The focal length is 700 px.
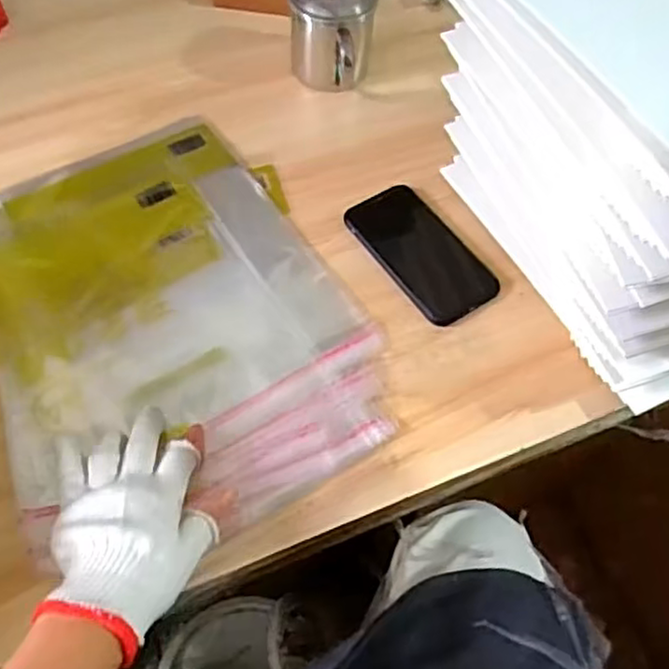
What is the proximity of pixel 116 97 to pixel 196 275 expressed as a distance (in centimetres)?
26.0

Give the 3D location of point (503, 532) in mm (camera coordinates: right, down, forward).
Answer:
(159, 187, 671)

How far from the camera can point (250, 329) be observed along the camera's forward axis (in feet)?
1.954

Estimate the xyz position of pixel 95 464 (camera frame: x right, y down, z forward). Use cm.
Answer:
(-16.7, 9.1, 49.0)

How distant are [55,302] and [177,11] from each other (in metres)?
0.398

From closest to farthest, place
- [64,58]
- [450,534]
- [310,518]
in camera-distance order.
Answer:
[310,518] < [450,534] < [64,58]

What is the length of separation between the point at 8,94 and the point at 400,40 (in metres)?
0.430

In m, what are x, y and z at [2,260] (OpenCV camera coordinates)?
(-0.292, -0.065, 0.610)

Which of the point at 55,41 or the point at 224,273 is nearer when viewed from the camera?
the point at 224,273

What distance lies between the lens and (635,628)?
1217 mm

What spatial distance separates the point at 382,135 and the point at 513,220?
0.195m

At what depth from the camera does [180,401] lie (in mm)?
560

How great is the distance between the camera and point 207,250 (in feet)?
2.060

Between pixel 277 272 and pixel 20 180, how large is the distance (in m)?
0.272

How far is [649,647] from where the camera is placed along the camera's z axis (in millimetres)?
1199

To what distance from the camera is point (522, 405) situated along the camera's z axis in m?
0.592

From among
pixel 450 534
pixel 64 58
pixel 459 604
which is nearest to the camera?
pixel 459 604

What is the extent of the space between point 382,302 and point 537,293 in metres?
0.136

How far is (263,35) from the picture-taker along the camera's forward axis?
78.2 cm

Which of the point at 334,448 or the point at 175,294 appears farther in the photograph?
the point at 175,294

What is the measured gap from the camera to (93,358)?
1.889ft

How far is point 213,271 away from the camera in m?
0.620

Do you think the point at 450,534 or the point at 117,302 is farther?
the point at 450,534
